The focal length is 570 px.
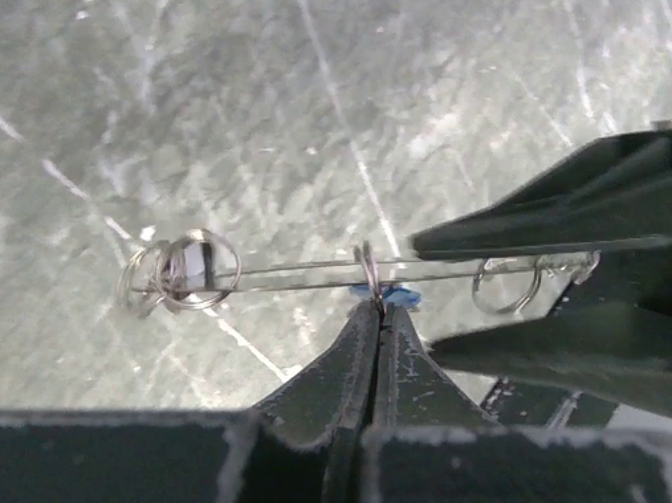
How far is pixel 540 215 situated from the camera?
0.147 m

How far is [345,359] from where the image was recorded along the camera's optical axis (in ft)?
0.336

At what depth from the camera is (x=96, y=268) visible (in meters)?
0.331

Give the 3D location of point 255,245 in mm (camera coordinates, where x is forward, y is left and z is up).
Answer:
(363, 48, 4)

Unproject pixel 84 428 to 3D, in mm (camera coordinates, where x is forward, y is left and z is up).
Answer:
(36, 15, -11)

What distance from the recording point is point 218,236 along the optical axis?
354 millimetres

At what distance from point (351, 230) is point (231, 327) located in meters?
0.099

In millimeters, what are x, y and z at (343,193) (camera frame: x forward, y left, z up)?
(383, -7, 38)

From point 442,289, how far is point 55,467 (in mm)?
389

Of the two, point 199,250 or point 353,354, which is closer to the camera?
point 353,354

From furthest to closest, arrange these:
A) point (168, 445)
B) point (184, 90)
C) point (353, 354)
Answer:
point (184, 90), point (353, 354), point (168, 445)

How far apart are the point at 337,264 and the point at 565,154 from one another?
0.220m

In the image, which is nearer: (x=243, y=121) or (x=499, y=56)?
(x=243, y=121)

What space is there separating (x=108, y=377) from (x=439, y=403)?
292 millimetres

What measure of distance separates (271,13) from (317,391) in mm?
323

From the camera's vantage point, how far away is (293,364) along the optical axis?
1.228 feet

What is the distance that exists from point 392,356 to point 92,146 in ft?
0.906

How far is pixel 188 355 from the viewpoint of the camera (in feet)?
1.149

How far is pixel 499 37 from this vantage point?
1.399 feet

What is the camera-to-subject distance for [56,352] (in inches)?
12.80

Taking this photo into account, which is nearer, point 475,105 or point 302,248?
point 302,248

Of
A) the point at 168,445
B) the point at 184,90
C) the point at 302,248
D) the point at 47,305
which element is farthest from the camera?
the point at 302,248

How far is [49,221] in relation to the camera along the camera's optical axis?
1.058 ft
